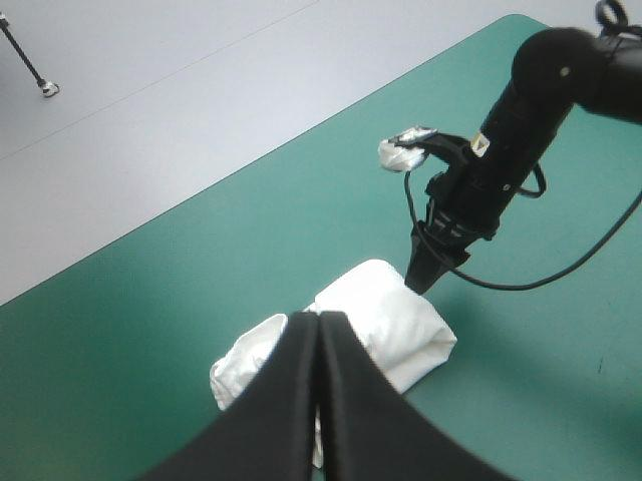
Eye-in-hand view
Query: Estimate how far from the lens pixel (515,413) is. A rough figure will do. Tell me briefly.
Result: 20 inches.
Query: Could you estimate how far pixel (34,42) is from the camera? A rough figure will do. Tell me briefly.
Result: About 103 inches from the camera.
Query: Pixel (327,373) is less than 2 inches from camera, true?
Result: No
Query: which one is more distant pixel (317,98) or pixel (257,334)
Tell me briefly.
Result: Looks like pixel (317,98).
